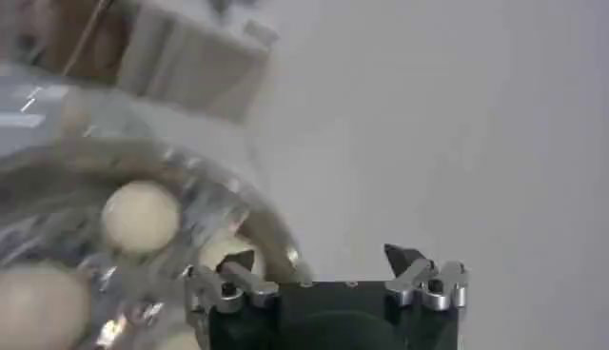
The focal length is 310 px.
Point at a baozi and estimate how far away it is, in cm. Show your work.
Position in the image: (141, 215)
Opposite edges: (114, 244), (167, 191)
Apparent span = sqrt((167 - 114)^2 + (244 - 191)^2) = 75 px
True span ≈ 6.9 cm
Distance from the camera = focal length * true span / apparent span = 310 * 6.9 / 75 = 28.5 cm
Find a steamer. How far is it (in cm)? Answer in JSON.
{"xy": [57, 162], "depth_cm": 26.5}
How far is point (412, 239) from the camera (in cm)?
47.6
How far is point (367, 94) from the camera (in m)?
0.580
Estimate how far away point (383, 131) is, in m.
0.545
